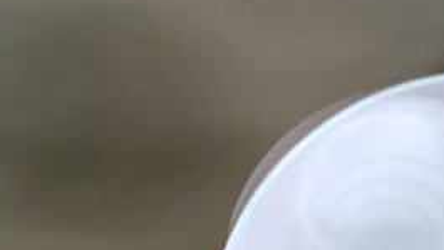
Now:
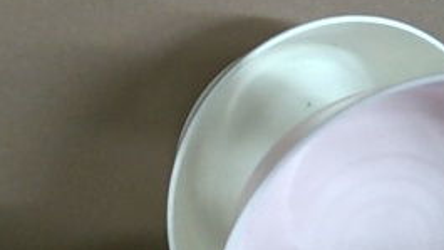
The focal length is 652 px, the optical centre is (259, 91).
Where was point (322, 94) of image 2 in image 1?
out of view
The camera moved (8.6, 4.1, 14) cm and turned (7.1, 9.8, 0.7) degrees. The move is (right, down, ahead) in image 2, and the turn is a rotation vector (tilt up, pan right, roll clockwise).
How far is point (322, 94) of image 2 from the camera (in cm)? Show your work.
Same point in image 1: out of view, so can't triangulate
Depth ≈ 23.7 cm
